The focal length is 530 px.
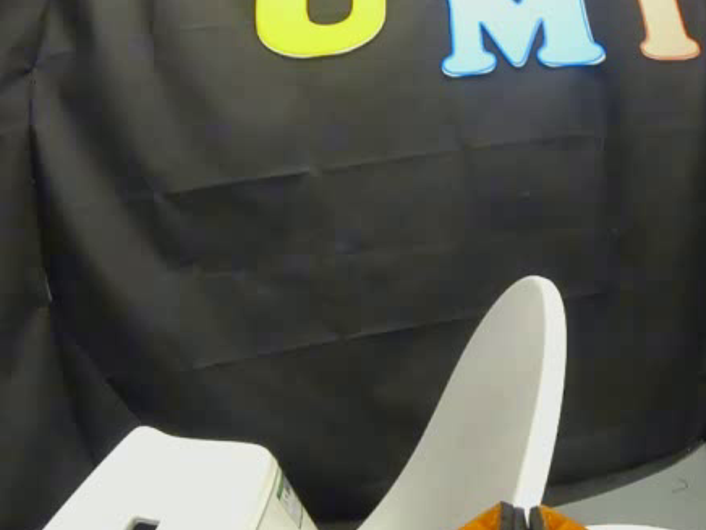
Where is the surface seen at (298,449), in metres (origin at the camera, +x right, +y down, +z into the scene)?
(-0.141, 0.454, 1.106)

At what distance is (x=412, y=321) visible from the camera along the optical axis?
1.114m

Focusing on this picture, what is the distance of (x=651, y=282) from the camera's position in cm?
109.8

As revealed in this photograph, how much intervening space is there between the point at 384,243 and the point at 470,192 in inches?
8.75

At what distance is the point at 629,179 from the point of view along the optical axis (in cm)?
108.7

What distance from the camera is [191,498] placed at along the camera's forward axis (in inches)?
17.05

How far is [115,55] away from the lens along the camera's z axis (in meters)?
0.998

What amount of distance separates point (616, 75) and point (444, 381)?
35.91 inches

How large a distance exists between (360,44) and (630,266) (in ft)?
2.798

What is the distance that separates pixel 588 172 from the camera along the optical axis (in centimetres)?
109.1

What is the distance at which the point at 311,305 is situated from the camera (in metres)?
1.103

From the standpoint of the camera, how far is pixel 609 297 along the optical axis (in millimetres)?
1105

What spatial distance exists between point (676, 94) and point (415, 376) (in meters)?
0.993

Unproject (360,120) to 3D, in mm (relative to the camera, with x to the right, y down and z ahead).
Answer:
(1, -346, 1090)

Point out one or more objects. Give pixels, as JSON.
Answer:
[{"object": "white toilet lid", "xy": [488, 414]}]
